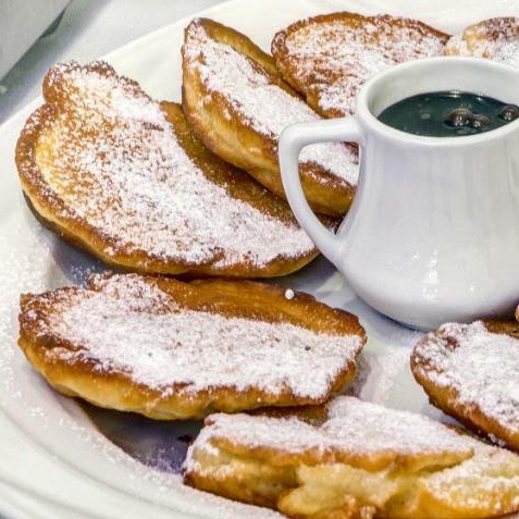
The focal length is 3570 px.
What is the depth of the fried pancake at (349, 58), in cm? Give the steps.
Opposite edges: (270, 53), (444, 53)
Physical span ≈ 6.3 cm
Span in the image = 444 - 270 = 174 px
Depth = focal length · physical span / span in the image = 3570 · 6.3 / 174 = 129.3 cm
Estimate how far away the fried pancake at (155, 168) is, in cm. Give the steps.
Opposite edges: (31, 111), (301, 268)
Physical span ≈ 10.7 cm
Span in the image = √((301 - 31)² + (268 - 111)²) = 312 px
Depth = focal length · physical span / span in the image = 3570 · 10.7 / 312 = 122.4 cm
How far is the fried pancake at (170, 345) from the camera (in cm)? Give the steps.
Opposite edges: (16, 338), (358, 363)
Physical span ≈ 11.0 cm
Span in the image = √((358 - 16)² + (363 - 338)²) = 343 px
Depth = focal length · physical span / span in the image = 3570 · 11.0 / 343 = 114.5 cm
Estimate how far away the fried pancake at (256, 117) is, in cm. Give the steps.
Opposite edges: (183, 33), (346, 211)
Physical span ≈ 8.3 cm
Span in the image = √((346 - 183)² + (211 - 33)²) = 241 px
Depth = focal length · physical span / span in the image = 3570 · 8.3 / 241 = 123.0 cm
